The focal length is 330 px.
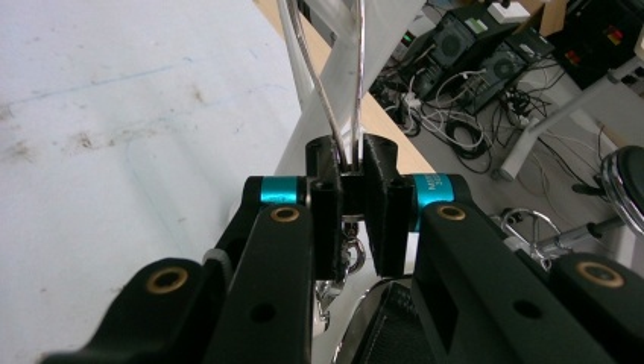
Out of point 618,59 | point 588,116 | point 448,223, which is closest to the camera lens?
point 448,223

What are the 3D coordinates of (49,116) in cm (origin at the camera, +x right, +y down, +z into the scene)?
(-20.9, -5.0, 25.1)

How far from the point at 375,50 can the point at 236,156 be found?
208mm

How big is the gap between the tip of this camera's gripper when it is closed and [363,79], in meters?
0.042

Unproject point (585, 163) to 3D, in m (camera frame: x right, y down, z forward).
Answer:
(1.325, -0.093, 1.644)

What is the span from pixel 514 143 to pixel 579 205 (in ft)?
1.270

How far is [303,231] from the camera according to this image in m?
0.069

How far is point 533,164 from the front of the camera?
4.877ft

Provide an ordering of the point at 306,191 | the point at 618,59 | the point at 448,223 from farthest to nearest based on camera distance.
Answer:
the point at 618,59
the point at 306,191
the point at 448,223

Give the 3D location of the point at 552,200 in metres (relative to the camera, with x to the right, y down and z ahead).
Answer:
(0.987, 0.084, 1.404)

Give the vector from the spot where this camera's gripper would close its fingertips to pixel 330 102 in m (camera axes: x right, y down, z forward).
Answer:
(-0.006, -0.036, 0.011)

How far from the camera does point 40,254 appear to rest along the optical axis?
0.207 meters

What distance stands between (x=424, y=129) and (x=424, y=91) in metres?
0.162

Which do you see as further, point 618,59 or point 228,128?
point 618,59

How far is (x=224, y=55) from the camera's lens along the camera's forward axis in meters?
0.342

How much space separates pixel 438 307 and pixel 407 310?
6.7 centimetres

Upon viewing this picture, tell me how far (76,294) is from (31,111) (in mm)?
148

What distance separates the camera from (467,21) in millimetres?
1225

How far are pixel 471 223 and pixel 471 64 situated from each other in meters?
1.517

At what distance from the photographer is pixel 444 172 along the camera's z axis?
127.0cm

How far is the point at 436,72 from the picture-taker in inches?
53.20

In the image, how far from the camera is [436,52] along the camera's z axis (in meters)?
1.327

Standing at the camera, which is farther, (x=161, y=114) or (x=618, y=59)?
(x=618, y=59)

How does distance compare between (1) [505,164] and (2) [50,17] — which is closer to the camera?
(2) [50,17]

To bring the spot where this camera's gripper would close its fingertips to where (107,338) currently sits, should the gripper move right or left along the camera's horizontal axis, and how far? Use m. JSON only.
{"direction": "left", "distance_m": 0.039}

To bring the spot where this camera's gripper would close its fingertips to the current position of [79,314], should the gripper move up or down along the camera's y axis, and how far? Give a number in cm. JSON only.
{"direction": "down", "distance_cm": 7.5}

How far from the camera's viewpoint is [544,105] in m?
1.736
